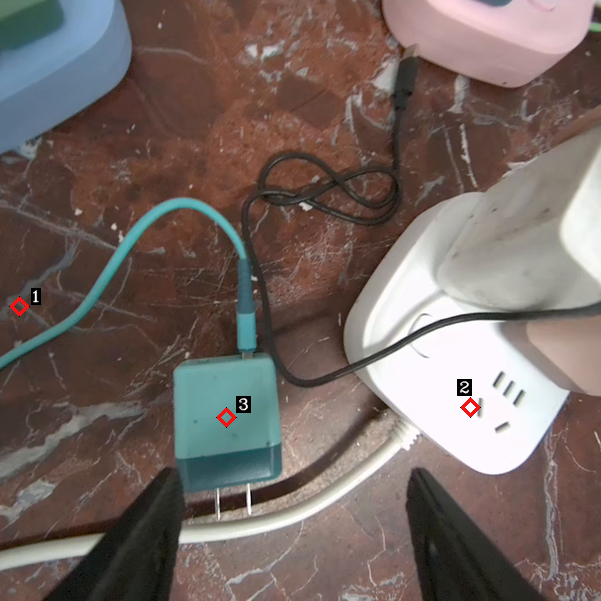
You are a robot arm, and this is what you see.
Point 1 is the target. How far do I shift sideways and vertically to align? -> left 11.5 cm / up 1.8 cm
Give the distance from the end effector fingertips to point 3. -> around 4.7 cm
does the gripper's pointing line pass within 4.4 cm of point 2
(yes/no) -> no
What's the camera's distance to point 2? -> around 14.7 cm
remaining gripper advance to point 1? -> around 6.7 cm
